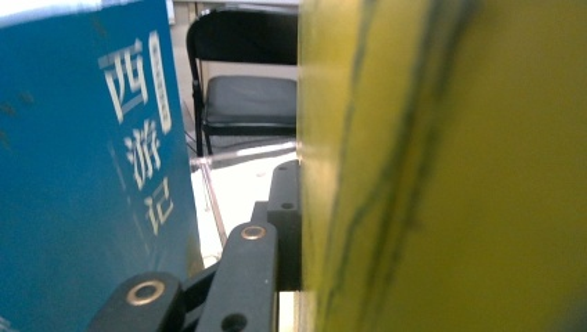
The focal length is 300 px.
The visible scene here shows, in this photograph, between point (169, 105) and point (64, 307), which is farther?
point (169, 105)

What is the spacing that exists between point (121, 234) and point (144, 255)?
0.083 feet

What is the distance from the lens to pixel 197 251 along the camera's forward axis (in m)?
0.219

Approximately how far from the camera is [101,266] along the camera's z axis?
0.341 ft

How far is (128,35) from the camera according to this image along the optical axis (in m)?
0.107

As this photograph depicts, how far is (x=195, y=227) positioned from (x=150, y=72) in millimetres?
117

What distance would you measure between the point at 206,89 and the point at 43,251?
45.92 inches

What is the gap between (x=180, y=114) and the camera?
15.7cm

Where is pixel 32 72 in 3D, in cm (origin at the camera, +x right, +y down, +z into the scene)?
(-6.3, -2.3, 7.2)

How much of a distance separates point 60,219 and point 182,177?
0.089 metres

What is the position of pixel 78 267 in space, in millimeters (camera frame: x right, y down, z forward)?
(-66, 31, 91)

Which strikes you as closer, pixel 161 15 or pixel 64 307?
pixel 64 307

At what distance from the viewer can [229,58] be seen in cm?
90.5

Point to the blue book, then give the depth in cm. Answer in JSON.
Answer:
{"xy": [89, 180], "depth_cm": 9.6}

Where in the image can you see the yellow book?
(443,172)

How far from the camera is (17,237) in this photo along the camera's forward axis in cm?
7.0

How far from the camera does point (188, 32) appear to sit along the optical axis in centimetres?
85.1

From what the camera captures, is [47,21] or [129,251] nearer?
[47,21]

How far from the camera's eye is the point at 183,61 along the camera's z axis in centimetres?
136.4
